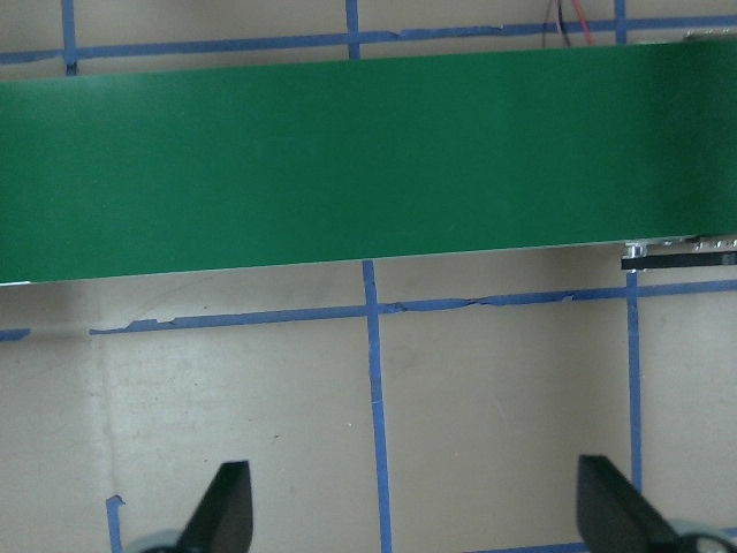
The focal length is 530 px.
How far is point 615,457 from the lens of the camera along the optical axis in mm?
502

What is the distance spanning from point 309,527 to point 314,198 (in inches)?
12.11

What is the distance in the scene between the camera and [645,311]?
492 mm

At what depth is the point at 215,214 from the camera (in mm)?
404

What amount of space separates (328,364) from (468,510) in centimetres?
19.2

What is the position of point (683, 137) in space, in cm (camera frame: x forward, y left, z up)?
(41.1, -24.0, 10.7)

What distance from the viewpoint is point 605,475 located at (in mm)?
131

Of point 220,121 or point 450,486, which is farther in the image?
point 450,486

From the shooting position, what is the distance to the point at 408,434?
0.493 metres

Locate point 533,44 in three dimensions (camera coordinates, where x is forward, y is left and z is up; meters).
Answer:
(0.467, -0.141, 0.203)

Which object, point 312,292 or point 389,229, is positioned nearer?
point 389,229

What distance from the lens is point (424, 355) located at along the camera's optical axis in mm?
487

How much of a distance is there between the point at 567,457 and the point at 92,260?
0.446 m

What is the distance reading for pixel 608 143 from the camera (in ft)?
1.341

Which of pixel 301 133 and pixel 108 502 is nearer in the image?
pixel 301 133

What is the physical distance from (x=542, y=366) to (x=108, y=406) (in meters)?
0.397

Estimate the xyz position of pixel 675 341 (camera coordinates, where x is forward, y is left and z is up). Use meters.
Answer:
(0.495, -0.281, -0.061)

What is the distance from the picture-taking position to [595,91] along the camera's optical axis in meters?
0.406

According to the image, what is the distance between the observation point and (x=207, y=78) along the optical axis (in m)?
0.399

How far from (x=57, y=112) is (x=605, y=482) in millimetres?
434

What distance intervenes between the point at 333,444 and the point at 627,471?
0.916 feet
